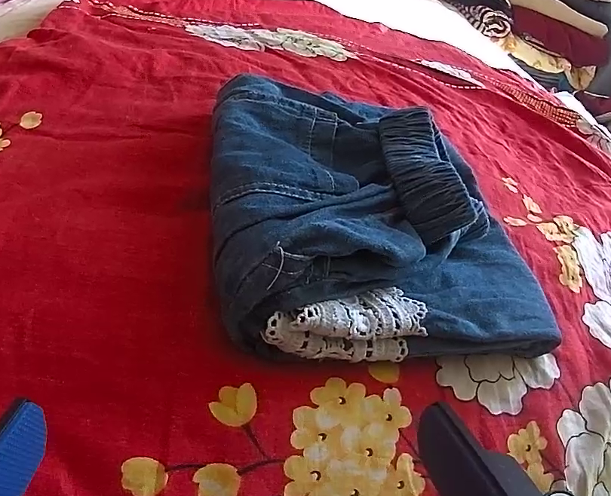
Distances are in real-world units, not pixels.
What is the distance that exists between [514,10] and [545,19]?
142 mm

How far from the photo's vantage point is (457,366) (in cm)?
22.1

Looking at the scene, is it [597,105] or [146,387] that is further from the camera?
[597,105]

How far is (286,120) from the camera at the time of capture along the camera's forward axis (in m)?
0.266

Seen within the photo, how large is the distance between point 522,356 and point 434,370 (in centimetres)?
6.5

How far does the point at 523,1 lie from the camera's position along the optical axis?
152.9cm

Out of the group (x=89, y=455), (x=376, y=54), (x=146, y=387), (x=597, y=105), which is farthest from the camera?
(x=597, y=105)

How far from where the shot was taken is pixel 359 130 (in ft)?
0.873

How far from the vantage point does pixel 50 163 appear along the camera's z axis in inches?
9.59

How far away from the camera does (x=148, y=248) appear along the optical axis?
0.710 feet

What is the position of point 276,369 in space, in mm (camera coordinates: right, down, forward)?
(-12, 51, 189)

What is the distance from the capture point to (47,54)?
0.314 meters

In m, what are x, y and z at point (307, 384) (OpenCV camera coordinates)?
(0.002, 0.057, 0.189)

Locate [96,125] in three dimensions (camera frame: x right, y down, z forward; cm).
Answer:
(-14.0, -8.6, 28.7)

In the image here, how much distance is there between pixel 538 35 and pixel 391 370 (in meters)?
1.903

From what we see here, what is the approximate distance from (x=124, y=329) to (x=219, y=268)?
49 millimetres

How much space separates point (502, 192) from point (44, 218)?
34.0cm

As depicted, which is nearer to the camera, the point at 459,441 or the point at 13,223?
the point at 459,441

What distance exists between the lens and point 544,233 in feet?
1.077

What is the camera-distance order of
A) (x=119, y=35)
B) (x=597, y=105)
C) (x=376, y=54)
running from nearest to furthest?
(x=119, y=35)
(x=376, y=54)
(x=597, y=105)

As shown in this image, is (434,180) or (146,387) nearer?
(146,387)

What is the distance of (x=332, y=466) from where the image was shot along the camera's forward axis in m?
0.170

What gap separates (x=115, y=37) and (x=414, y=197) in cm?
35.9
